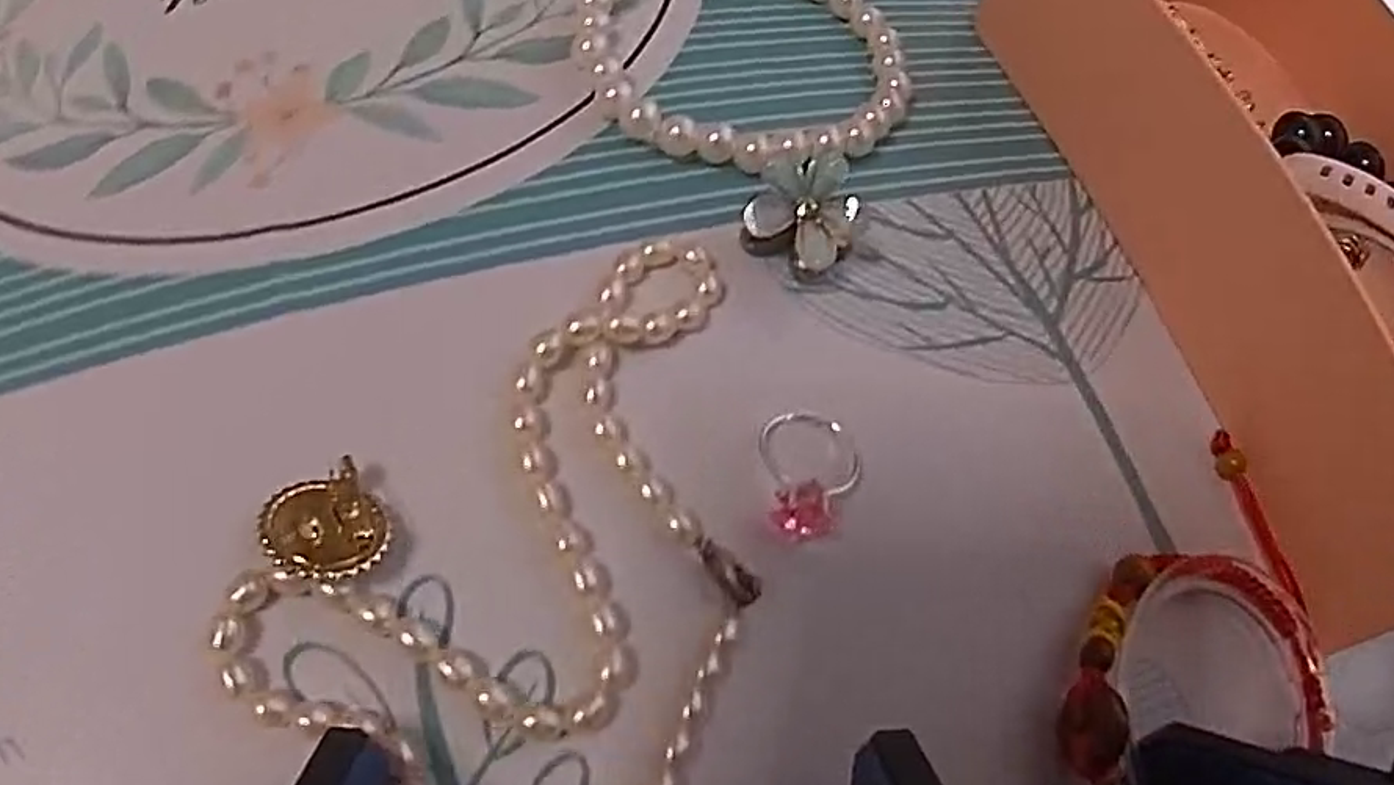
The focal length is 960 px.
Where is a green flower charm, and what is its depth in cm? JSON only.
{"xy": [804, 209], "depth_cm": 17.0}
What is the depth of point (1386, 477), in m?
0.132
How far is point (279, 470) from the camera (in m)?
0.140
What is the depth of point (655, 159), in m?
0.173
